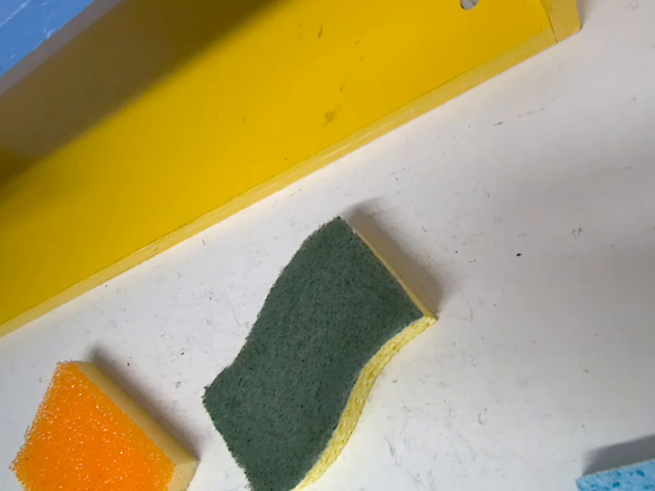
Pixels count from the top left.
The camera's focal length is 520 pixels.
<question>Estimate depth: the spot at pixel (243, 339). Report lengths in cm.</question>
<answer>Roughly 29.6 centimetres from the viewpoint.</answer>
<question>Give an estimate of the distance between the spot at pixel (366, 404) and the spot at pixel (526, 240). Report lengths in cm.</question>
<answer>Looks like 10.2 centimetres.</answer>
<question>Estimate depth: the spot at pixel (293, 274). Report lengths in cm.</question>
<answer>It's roughly 25.7 centimetres from the lens.</answer>
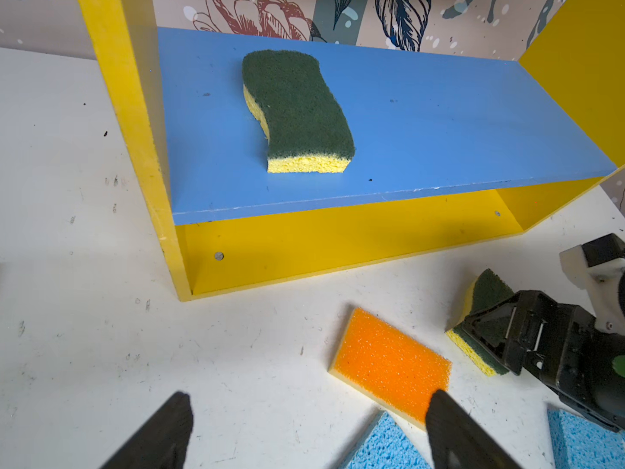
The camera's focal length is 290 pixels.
<question>Estimate depth: the spot at pixel (550, 250). Report lengths in cm.</question>
<answer>Roughly 47.5 centimetres from the viewpoint.</answer>
<question>Give an estimate of the distance between the spot at pixel (550, 250) and the spot at pixel (508, 262). Report lengths in cm.</question>
<answer>Looks like 9.9 centimetres.</answer>
<question>Estimate depth: the spot at pixel (364, 389). Report lengths in cm.</question>
<answer>It's roughly 28.1 centimetres from the lens.</answer>
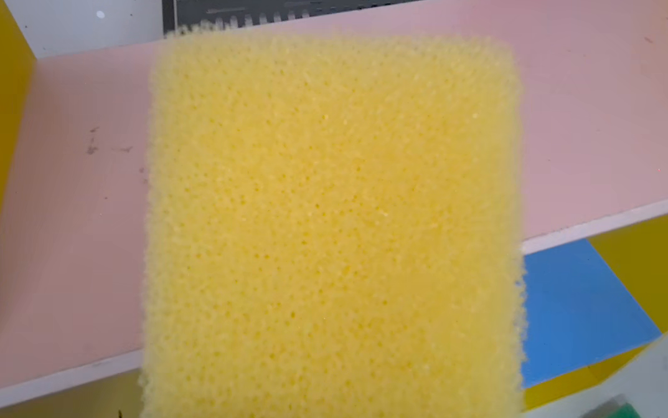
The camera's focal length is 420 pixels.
<question>Estimate depth: the spot at pixel (594, 380). Report lengths in cm.</question>
<answer>Roughly 53.9 centimetres from the viewpoint.</answer>
<question>Give an estimate of the distance between the spot at pixel (558, 406) and the spot at pixel (595, 265). Report lengths in cm.</question>
<answer>Looks like 17.9 centimetres.</answer>
<question>Estimate depth: the spot at pixel (575, 413). Report lengths in cm.</question>
<answer>It's roughly 52.5 centimetres from the lens.</answer>
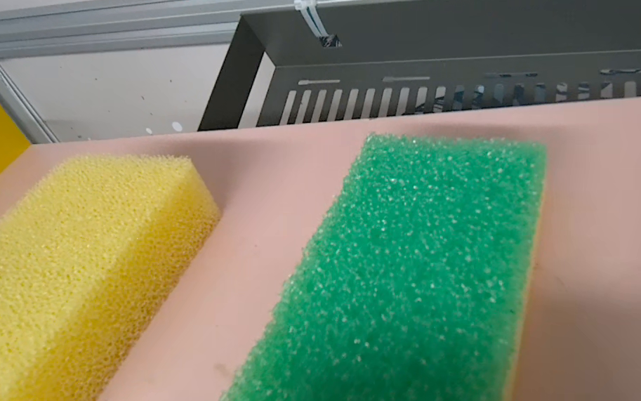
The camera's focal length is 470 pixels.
<question>Estimate depth: the spot at pixel (591, 370). Report lengths in cm.</question>
<answer>Roughly 11.6 centimetres from the viewpoint.</answer>
<question>Give an estimate of the distance between the spot at pixel (257, 230) and the spot at pixel (631, 62). Report lengths in cm.</question>
<answer>Looks like 26.2 centimetres.</answer>
<question>Estimate depth: the spot at pixel (627, 240). Report lengths in cm.</question>
<answer>It's roughly 13.9 centimetres from the lens.</answer>
